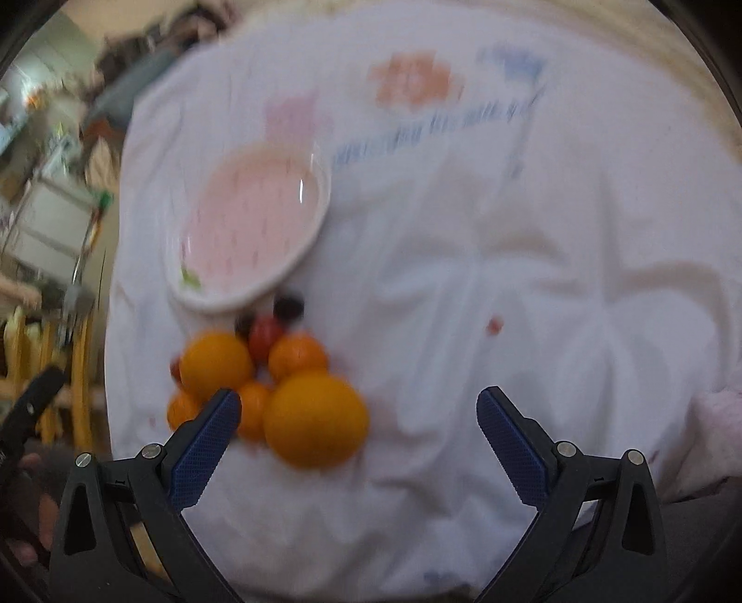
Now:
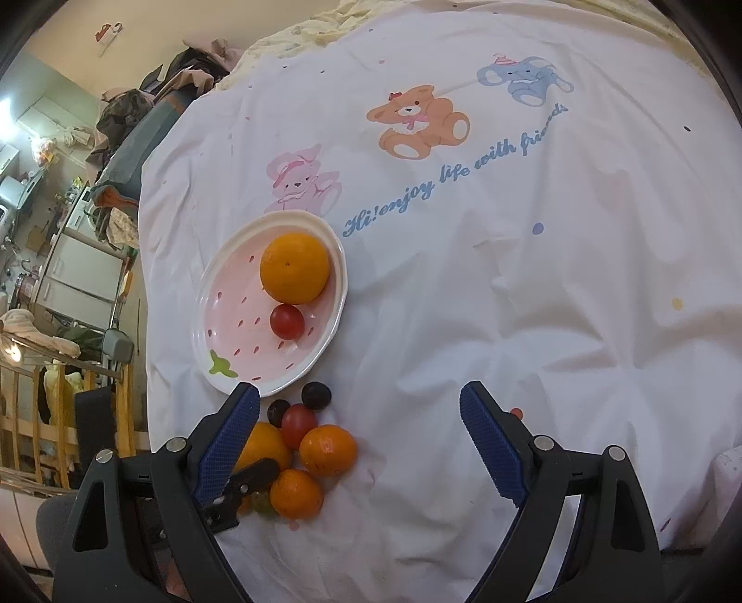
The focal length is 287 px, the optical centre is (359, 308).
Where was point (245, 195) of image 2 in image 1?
[236, 130]
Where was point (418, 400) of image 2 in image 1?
[394, 309]
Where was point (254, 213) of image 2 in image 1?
[244, 146]
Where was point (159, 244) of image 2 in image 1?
[142, 174]
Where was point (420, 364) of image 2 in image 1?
[397, 275]
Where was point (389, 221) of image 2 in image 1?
[377, 156]
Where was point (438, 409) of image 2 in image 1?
[413, 319]
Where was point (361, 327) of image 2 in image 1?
[341, 243]
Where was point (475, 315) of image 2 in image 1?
[452, 238]
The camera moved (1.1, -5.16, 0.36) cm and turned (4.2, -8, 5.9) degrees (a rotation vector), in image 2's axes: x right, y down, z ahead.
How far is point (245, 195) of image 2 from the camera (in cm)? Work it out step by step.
In image 1: (236, 130)
Lens distortion: too large to triangulate
Estimated depth ≈ 36.2 cm
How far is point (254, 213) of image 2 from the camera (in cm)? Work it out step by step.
In image 1: (244, 146)
Lens distortion: too large to triangulate
Estimated depth ≈ 34.4 cm
